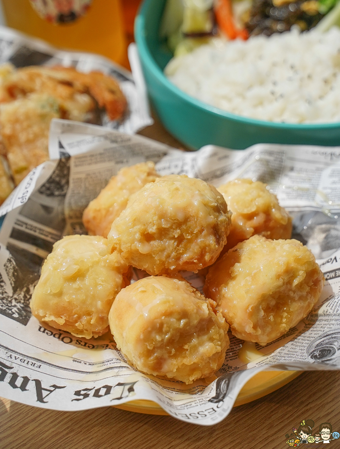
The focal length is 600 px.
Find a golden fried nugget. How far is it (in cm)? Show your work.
Pixel: (171, 226)
Endpoints: (109, 244), (227, 209)
Size in pixels = √((227 − 109)² + (244 − 209)²) = 123 px
Real size ≈ 4.9 cm
Distance from the camera = focal length × real size ÷ size in pixels = 600 × 4.9 ÷ 123 = 23.9 cm
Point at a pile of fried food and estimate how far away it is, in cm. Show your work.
Pixel: (166, 249)
Endpoints: (41, 277), (317, 265)
Size in pixels = √((317 − 41)² + (277 − 265)²) = 276 px
Real size ≈ 11.2 cm
Distance from the camera = focal length × real size ÷ size in pixels = 600 × 11.2 ÷ 276 = 24.3 cm
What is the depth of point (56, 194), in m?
0.292
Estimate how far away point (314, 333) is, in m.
0.247
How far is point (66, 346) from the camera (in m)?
0.250
